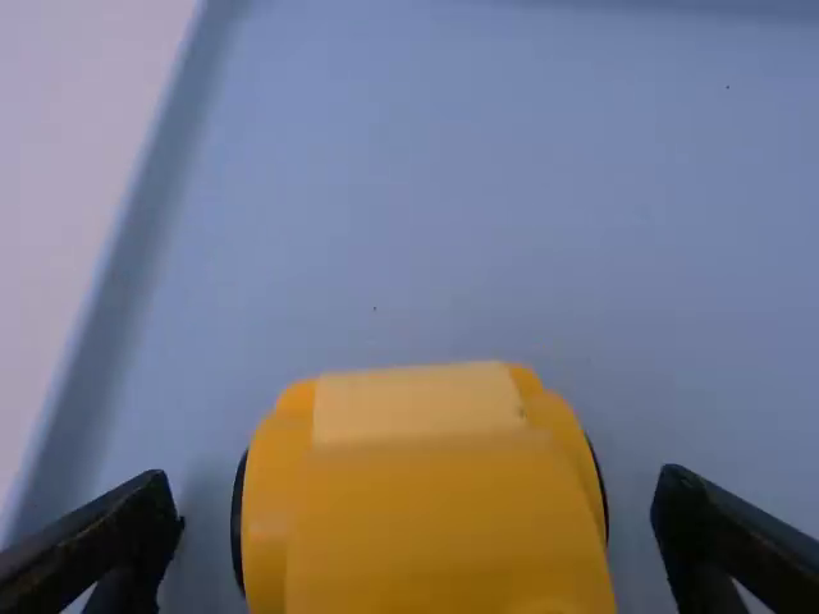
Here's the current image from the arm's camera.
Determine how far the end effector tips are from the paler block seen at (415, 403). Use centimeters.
It's 2.4 centimeters.

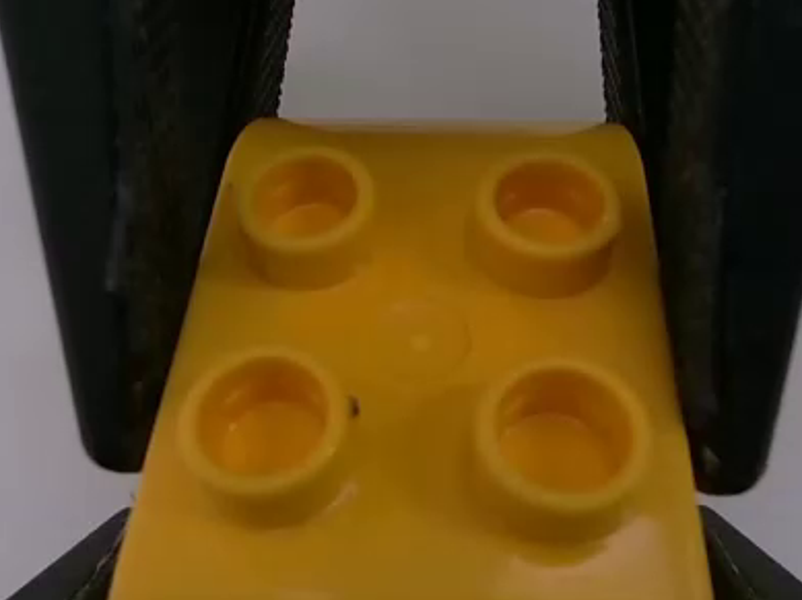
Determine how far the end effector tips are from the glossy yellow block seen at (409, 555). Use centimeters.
It's 4.4 centimeters.

